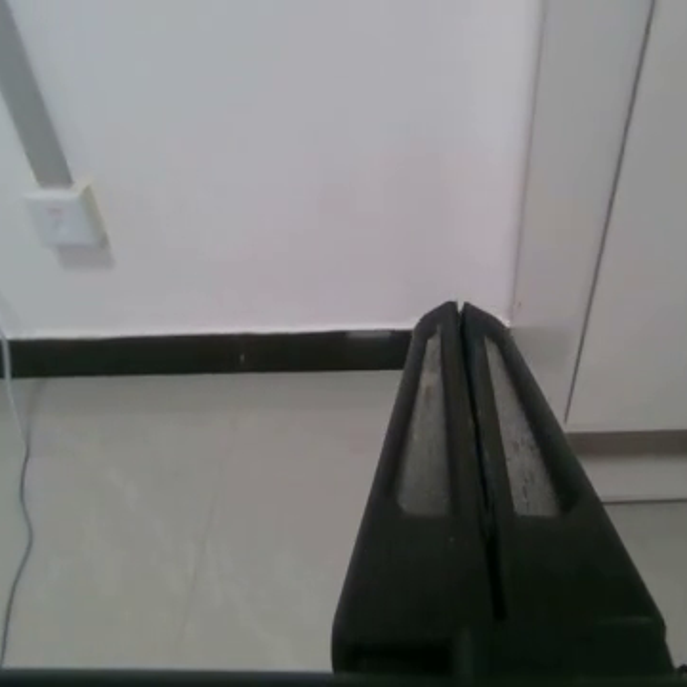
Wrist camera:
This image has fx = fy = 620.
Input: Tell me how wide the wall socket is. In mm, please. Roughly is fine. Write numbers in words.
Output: sixty-seven millimetres
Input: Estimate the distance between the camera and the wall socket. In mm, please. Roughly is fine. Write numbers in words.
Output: six hundred fifty-one millimetres
